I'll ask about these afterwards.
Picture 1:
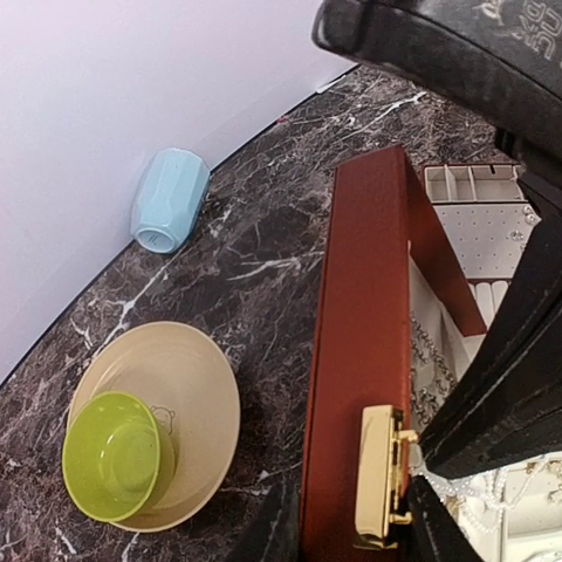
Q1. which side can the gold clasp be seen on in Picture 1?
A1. right

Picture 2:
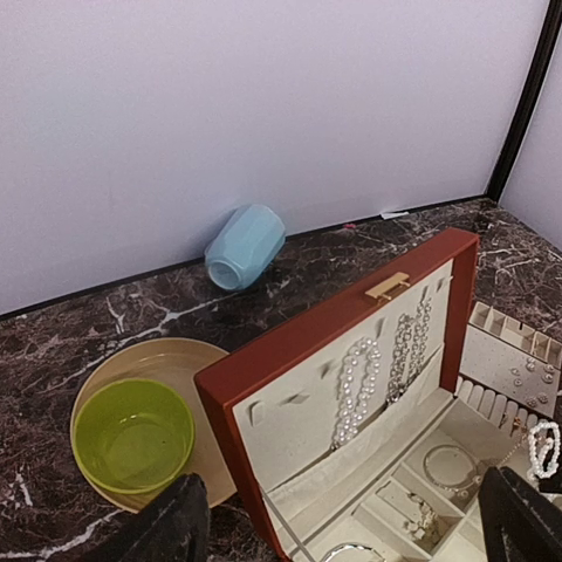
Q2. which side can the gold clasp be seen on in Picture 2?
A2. right

